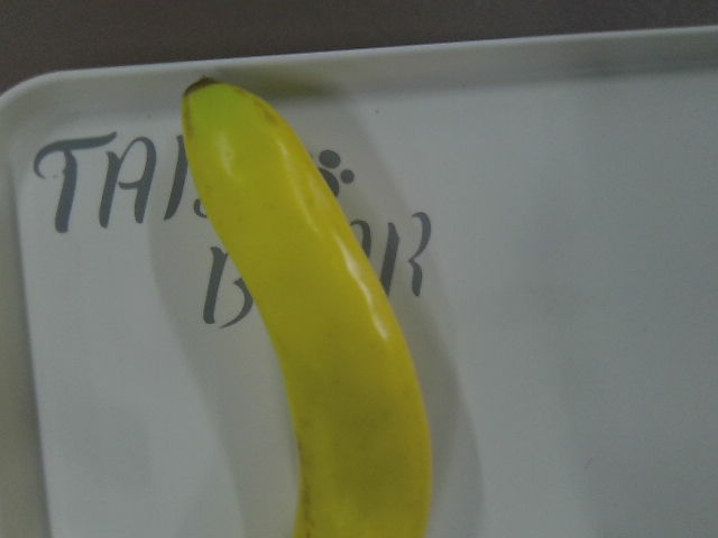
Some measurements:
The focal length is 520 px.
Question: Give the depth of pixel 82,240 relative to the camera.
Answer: Roughly 17.0 centimetres.

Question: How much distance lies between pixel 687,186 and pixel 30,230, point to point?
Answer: Roughly 23.4 centimetres.

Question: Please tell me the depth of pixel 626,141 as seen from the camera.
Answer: Roughly 19.7 centimetres.

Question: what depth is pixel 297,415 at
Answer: Roughly 15.7 centimetres.

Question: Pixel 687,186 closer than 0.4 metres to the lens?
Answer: Yes.

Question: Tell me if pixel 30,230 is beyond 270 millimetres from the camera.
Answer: No.

